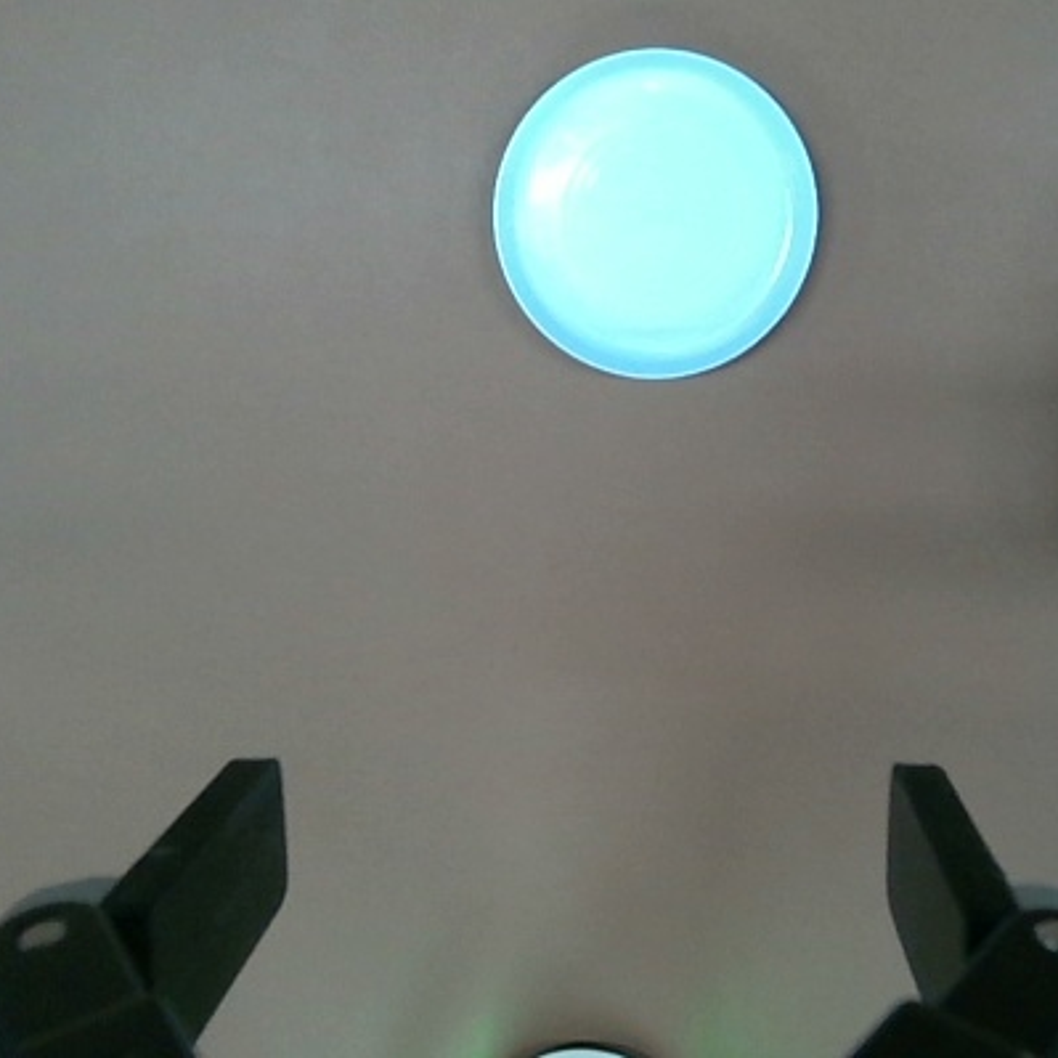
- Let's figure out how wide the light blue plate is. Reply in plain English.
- I'd estimate 18.3 centimeters.
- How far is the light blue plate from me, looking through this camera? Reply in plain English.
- That's 59.4 centimeters.
